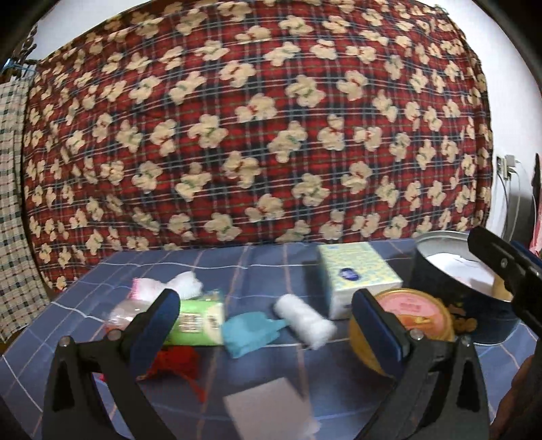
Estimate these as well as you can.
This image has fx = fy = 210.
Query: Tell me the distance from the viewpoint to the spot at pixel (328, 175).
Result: The camera is 40.0 cm from the spot at pixel (328, 175).
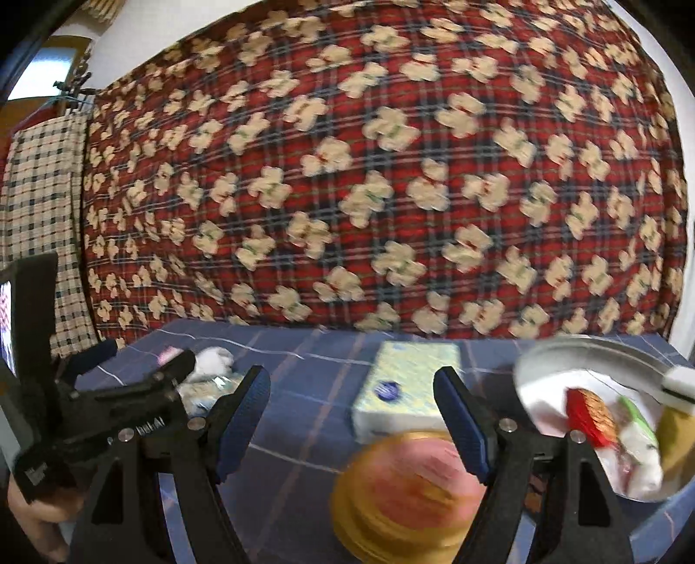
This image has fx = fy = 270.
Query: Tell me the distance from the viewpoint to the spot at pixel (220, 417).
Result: The camera is 7.5 cm from the spot at pixel (220, 417).
